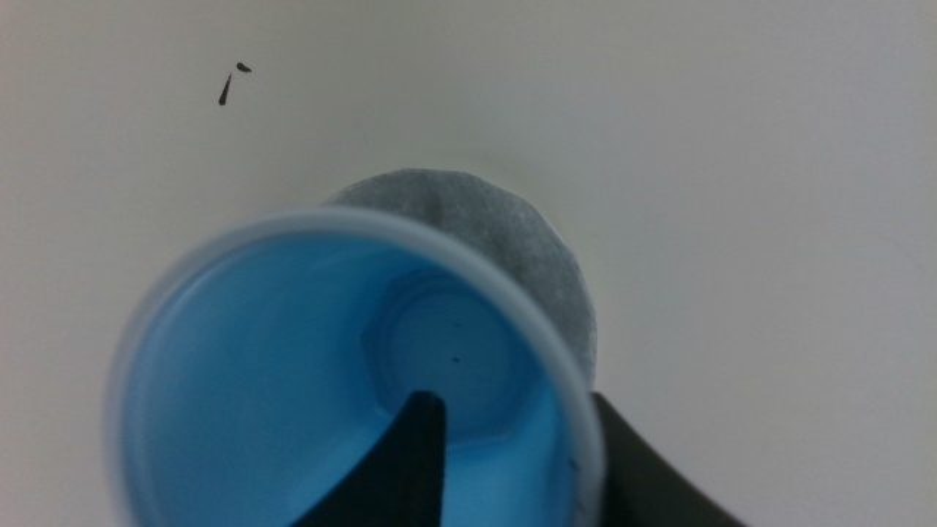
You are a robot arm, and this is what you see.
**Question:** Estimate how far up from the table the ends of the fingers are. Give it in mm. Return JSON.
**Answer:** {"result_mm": 57}

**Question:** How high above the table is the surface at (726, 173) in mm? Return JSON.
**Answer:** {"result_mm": 0}

